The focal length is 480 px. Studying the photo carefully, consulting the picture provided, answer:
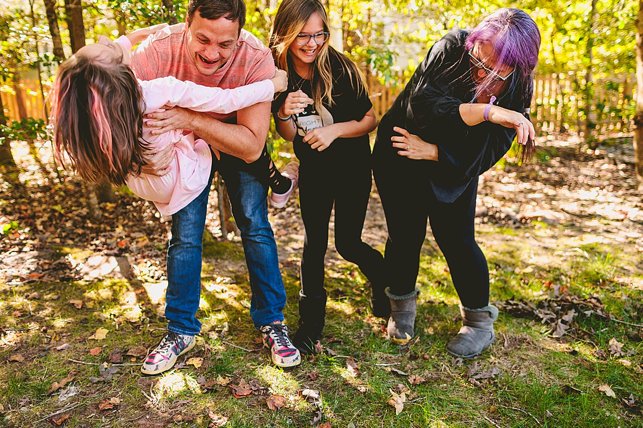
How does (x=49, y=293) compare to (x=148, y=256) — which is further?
(x=148, y=256)

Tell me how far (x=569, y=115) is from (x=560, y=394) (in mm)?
9313

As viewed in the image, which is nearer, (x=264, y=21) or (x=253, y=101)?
(x=253, y=101)

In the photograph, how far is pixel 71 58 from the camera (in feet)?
5.96

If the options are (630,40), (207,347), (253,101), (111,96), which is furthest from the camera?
(630,40)

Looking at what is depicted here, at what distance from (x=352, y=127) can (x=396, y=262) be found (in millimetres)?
809

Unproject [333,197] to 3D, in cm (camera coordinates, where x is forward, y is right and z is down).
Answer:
(260, 7, -9)

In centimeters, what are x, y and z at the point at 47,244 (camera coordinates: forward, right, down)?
(419, -245, 27)

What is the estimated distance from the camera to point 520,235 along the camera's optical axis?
15.2 feet

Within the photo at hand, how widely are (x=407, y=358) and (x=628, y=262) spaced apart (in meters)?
2.33

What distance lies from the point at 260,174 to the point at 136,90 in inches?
33.0

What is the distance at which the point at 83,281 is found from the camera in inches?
137

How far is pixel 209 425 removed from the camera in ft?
7.07

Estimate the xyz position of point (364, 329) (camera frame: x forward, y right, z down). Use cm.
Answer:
(292, 26, 70)

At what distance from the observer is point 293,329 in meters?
2.90

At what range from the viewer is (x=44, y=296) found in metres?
3.22

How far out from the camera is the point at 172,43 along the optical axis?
230 cm

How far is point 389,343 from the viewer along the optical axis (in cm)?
279

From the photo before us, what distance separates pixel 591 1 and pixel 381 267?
713 cm

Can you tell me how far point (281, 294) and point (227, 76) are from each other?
121 centimetres

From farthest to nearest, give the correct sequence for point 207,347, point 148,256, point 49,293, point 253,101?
point 148,256
point 49,293
point 207,347
point 253,101

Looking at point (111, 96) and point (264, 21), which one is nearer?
point (111, 96)

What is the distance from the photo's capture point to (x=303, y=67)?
8.14 feet
